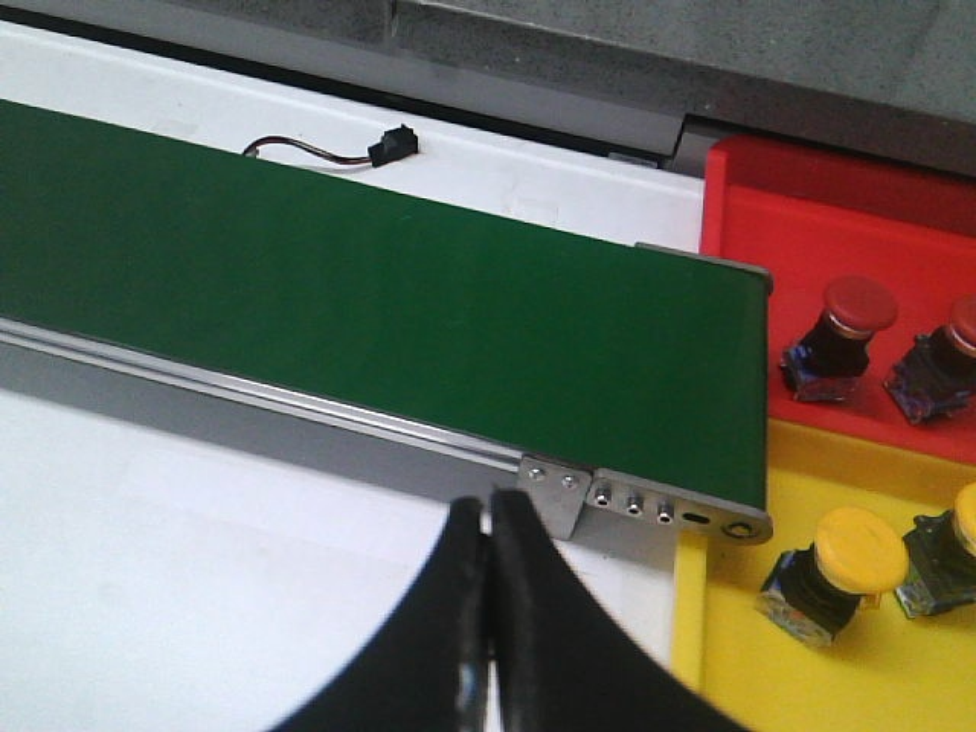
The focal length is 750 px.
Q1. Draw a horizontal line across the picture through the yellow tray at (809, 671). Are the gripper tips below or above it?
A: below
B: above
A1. B: above

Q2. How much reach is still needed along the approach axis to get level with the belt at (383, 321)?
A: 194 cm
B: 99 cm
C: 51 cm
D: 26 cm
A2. D: 26 cm

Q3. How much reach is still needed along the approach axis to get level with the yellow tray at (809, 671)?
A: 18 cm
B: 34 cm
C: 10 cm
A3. A: 18 cm

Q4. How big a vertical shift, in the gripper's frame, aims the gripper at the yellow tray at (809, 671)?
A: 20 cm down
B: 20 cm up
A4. A: 20 cm down

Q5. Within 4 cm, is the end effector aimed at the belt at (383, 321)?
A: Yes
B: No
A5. B: No

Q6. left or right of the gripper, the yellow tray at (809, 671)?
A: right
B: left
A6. A: right

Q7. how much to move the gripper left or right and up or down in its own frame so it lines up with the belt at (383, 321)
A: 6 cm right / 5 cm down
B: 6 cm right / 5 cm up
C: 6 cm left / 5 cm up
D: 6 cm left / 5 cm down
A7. D: 6 cm left / 5 cm down

